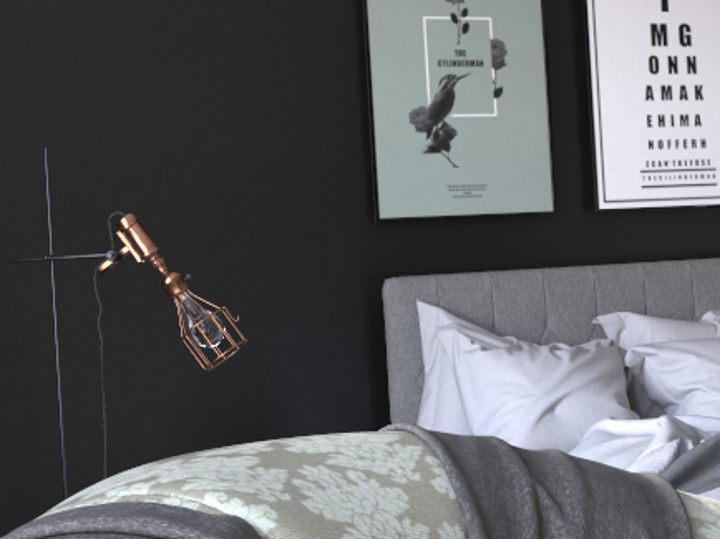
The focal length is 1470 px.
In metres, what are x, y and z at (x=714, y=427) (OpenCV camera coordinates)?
(1.18, 0.52, 4.82)

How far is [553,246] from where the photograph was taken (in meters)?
6.06

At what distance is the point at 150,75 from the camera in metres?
5.55

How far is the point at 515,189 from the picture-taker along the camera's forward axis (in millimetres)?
5958

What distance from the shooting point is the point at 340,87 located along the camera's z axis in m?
5.78

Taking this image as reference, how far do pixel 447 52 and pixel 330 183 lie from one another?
0.71 m

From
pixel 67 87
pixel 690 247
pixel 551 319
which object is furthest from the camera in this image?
pixel 690 247

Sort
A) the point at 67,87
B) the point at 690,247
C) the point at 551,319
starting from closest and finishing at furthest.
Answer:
1. the point at 67,87
2. the point at 551,319
3. the point at 690,247

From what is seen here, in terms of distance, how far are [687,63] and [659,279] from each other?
0.96 meters

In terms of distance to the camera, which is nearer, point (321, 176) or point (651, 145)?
point (321, 176)

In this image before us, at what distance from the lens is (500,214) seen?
5.93 m

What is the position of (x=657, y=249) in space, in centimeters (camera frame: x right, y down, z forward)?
(127, -9, 622)

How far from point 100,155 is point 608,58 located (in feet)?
7.01

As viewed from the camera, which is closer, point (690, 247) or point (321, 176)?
point (321, 176)

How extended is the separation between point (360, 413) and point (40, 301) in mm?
1293

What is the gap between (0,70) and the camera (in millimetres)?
5378

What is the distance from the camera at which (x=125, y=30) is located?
552 cm

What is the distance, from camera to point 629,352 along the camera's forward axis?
221 inches

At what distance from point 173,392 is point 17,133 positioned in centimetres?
110

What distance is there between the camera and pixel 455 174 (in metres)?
5.88

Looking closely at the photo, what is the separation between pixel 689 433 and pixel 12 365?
2.43 metres

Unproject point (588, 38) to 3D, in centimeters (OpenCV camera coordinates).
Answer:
(95, -96, 607)

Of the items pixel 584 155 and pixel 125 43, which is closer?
pixel 125 43
